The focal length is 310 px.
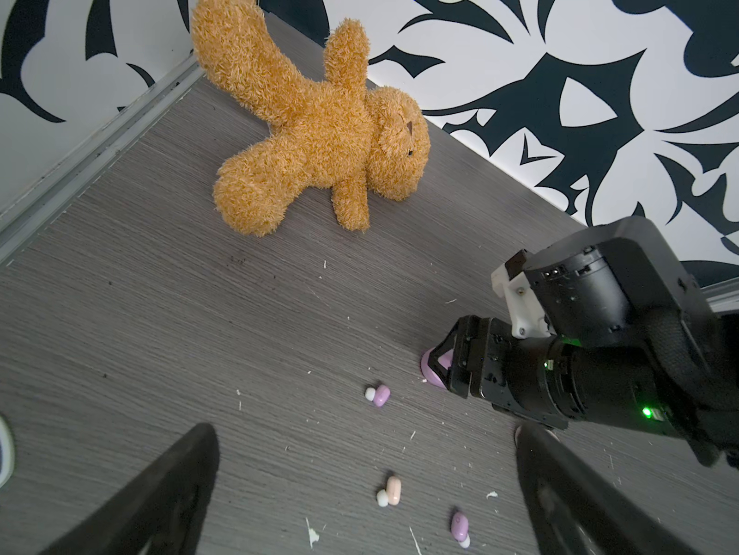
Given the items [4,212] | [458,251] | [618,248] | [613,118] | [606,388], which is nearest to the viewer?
[618,248]

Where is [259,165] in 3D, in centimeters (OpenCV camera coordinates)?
(-10.5, -10.1, 29.2)

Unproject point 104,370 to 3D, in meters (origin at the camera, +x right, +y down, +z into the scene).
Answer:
(-0.225, 0.073, 0.261)

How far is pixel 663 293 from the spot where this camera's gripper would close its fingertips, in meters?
0.171

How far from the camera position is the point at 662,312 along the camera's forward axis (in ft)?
0.540

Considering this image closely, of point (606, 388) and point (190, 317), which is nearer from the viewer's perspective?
point (606, 388)

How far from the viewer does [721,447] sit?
0.513ft

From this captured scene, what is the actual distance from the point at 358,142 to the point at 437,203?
0.192 meters

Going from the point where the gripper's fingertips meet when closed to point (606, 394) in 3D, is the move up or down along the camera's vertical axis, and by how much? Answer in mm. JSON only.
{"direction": "down", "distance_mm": 21}

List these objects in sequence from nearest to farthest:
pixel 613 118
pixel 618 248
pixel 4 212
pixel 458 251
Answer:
pixel 618 248, pixel 4 212, pixel 458 251, pixel 613 118

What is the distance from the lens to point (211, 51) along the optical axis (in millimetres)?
254

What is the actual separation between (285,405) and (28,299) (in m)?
0.233

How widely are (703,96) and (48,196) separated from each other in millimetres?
929

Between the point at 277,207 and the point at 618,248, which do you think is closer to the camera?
the point at 618,248

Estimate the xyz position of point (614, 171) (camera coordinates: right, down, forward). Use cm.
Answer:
(49.9, -20.2, 63.1)

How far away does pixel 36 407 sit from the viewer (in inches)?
9.31

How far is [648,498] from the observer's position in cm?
46.3

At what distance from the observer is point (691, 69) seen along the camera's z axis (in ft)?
1.567

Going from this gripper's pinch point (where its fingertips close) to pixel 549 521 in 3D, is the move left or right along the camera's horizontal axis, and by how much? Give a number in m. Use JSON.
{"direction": "right", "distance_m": 0.048}

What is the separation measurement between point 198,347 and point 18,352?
127 mm

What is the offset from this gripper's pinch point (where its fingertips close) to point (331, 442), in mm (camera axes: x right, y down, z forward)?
(-35, 105, 217)

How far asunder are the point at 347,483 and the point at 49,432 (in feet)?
0.801

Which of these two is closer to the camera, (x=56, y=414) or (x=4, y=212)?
(x=56, y=414)

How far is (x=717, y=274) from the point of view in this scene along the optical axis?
764 millimetres

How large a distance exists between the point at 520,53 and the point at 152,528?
0.674m

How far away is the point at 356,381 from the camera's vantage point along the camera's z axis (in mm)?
347

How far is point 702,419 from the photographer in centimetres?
15.8
